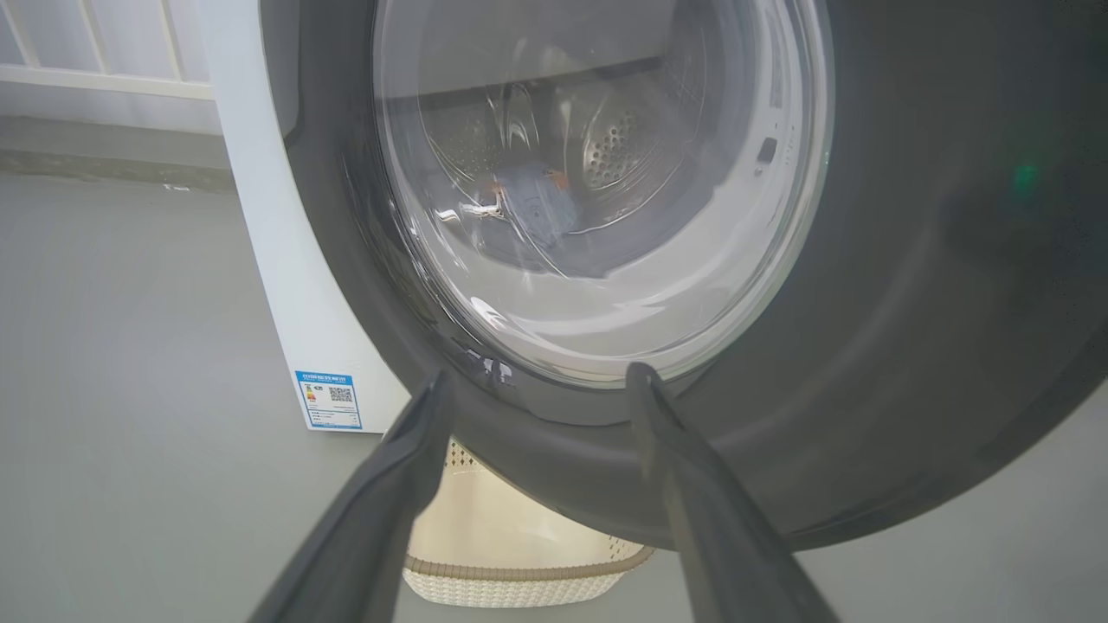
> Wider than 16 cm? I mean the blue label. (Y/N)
N
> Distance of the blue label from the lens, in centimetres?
52.6
